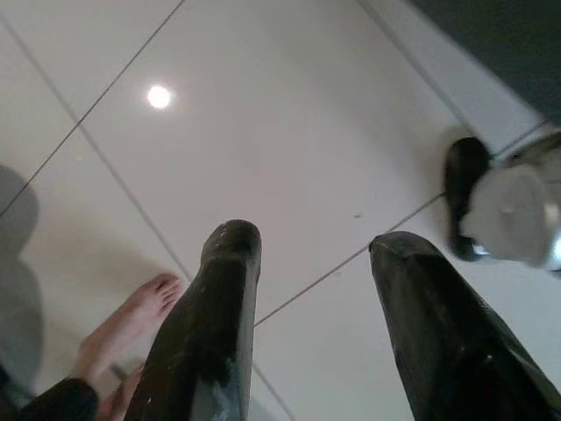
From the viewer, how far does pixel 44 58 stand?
2.694 ft

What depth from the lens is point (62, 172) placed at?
2.716ft

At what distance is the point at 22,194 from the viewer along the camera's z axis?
878 mm

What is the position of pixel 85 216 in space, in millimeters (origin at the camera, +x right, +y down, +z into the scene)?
(-456, 14, 823)

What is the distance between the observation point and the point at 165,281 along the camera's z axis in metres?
0.76

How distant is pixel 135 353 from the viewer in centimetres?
81.5

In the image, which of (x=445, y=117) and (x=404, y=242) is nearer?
(x=404, y=242)

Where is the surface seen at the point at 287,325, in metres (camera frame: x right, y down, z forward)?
(0.011, 0.235, 0.725)

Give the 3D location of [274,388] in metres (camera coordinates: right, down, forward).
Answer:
(-0.016, 0.379, 0.754)

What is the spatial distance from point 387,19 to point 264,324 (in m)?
0.61

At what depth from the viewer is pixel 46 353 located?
884 millimetres

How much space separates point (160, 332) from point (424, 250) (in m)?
0.06

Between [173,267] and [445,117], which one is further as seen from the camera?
[173,267]

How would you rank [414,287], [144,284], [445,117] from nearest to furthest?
[414,287]
[445,117]
[144,284]

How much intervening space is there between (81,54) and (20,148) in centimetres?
27.8

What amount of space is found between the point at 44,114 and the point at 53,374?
635 mm

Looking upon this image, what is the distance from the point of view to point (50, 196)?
848 millimetres

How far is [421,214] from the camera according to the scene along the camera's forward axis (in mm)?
609

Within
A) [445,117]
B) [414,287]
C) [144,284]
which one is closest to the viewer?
[414,287]

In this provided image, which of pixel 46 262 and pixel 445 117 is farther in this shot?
pixel 46 262

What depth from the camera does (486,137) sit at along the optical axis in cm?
56.3

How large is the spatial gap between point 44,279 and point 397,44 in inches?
36.87

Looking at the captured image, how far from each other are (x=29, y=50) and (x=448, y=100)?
92.1cm
